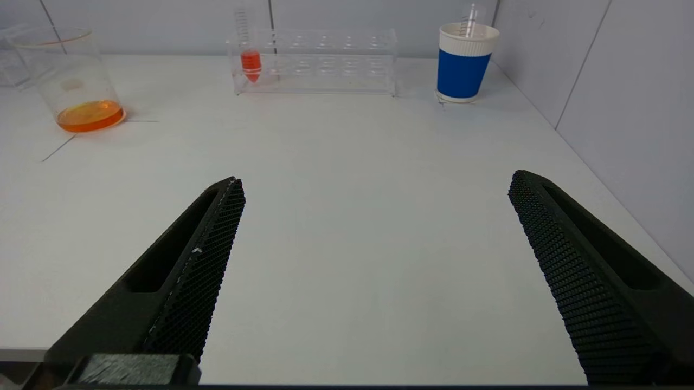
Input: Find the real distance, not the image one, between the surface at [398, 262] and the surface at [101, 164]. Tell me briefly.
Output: Roughly 33.5 cm.
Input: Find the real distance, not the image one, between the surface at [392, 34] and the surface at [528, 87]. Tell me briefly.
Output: Roughly 22.1 cm.
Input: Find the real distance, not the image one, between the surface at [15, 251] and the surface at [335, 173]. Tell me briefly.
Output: Roughly 27.7 cm.
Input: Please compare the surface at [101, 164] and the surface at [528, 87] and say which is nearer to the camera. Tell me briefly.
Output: That would be the surface at [101, 164].
